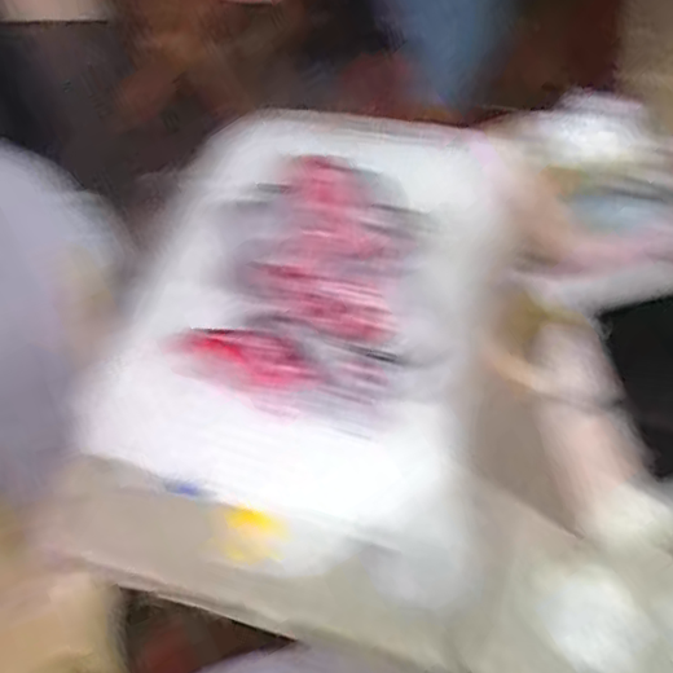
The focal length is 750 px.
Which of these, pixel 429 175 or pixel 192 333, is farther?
pixel 429 175

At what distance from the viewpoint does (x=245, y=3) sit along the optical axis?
2.427 metres

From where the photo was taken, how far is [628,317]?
1.805 feet

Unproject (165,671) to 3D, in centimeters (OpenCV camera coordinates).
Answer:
(-20.3, 39.5, 88.5)

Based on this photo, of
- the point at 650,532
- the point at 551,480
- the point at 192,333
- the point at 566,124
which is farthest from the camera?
the point at 566,124

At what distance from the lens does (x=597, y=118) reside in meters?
0.785

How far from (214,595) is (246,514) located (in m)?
0.068

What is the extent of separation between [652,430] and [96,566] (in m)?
0.431

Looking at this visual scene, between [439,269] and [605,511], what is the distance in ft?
0.981

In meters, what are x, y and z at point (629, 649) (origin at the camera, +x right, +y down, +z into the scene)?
(0.209, 0.223, 0.547)

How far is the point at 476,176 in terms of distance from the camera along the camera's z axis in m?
0.807

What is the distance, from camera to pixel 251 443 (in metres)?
0.660

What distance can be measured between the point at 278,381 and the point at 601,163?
1.273 ft

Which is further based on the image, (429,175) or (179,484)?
(429,175)

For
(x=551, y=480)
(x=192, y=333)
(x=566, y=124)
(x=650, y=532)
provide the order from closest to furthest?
(x=650, y=532) < (x=551, y=480) < (x=192, y=333) < (x=566, y=124)

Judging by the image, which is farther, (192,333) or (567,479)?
(192,333)

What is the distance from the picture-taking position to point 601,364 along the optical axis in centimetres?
55.2

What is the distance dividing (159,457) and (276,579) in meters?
0.148

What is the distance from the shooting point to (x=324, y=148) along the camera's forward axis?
88.6 cm

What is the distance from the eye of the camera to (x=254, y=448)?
658 millimetres

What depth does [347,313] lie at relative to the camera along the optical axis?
2.417 feet

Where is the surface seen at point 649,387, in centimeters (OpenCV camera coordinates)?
(21.6, 3.5, 52.8)

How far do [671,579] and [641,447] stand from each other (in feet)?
0.382
